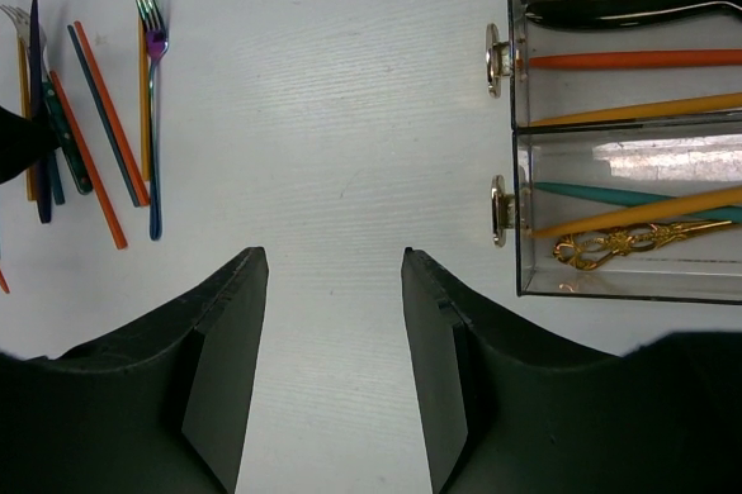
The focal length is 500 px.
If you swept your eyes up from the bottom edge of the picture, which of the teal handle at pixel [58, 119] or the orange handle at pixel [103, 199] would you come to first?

the orange handle

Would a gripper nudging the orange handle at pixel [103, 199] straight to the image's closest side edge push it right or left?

left

